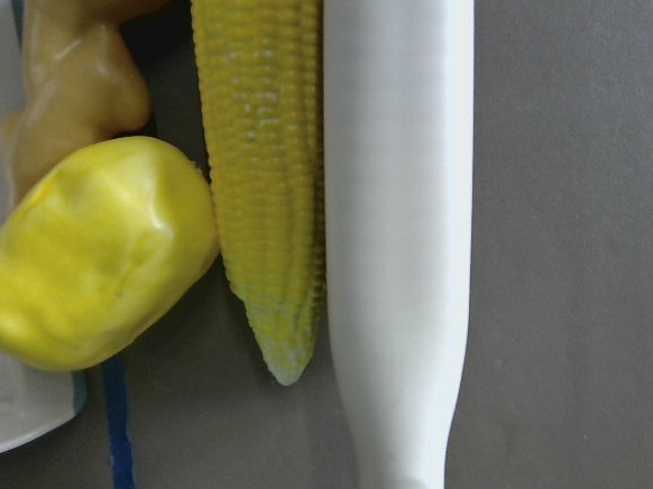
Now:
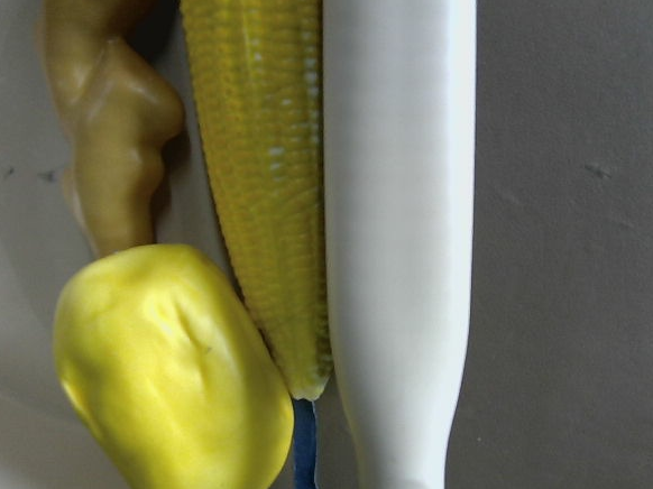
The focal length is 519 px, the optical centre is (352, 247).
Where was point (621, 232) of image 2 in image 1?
hidden
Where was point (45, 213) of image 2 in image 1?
out of view
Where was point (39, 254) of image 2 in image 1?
out of view
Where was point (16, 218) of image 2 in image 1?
out of view
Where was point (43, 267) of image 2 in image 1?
out of view
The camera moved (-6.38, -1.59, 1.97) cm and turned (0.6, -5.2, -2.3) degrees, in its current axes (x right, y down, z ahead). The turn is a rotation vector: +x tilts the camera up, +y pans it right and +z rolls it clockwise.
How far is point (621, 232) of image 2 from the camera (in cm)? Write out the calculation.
In image 1: hidden, so can't triangulate
Estimated depth ~ 18.2 cm
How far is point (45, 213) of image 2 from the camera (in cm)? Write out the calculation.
In image 1: out of view, so can't triangulate
Estimated depth ~ 21.4 cm
